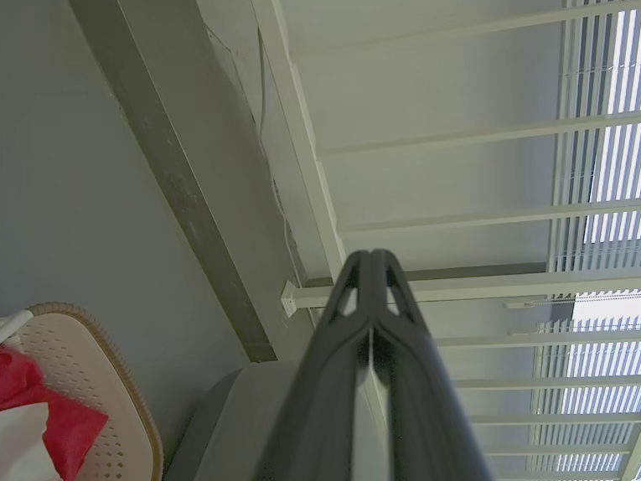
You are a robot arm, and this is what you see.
The z-distance from the camera to the spot at pixel (37, 264) is 529 mm.
Looking through the camera, the spot at pixel (193, 368) is about 812 mm away.
The spot at pixel (467, 107) and the spot at pixel (37, 264) are 876 mm apart.
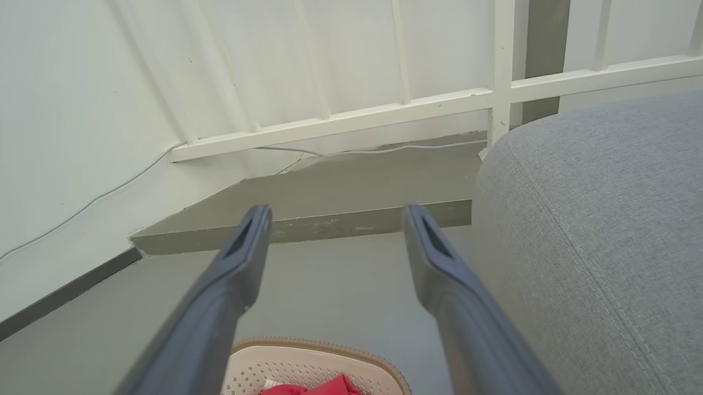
The z-distance from the camera to the spot at pixel (632, 42) is 673 mm.
Looking through the camera, the spot at pixel (173, 333) is about 63 mm away.
The spot at pixel (173, 333) and the spot at pixel (527, 67) are 911 mm apart.
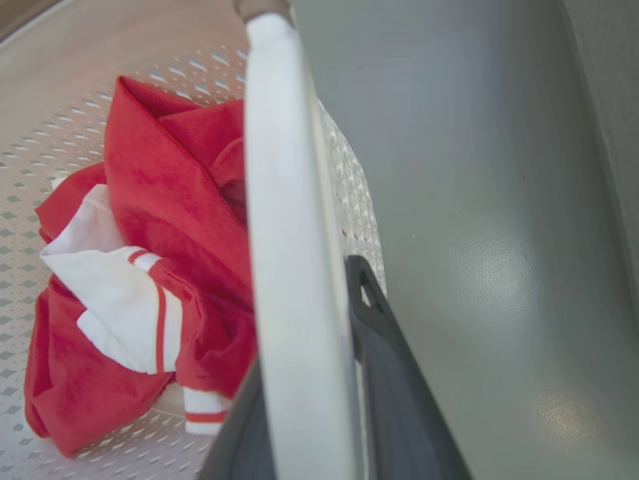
The z-distance from the camera to the spot at pixel (116, 267) is 155 mm.
Looking through the camera, the spot at pixel (115, 80) is about 142 mm away.
The spot at pixel (115, 80) and the spot at pixel (178, 68) are 30 mm apart.
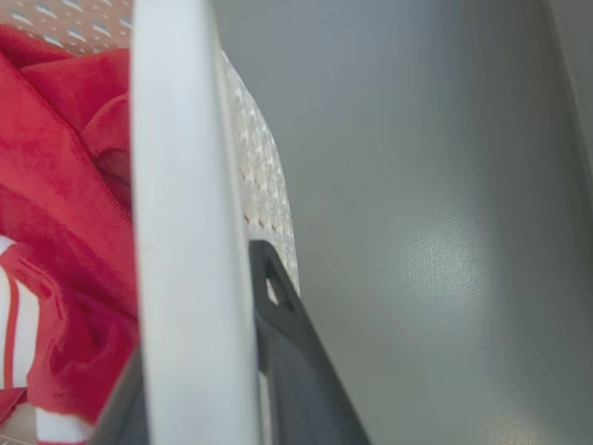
The z-distance from the camera to the spot at pixel (24, 54) is 131 mm.
Looking through the camera, the spot at pixel (70, 50) is about 145 mm away.
The spot at pixel (1, 397) and the spot at pixel (109, 358) are 85 mm apart.
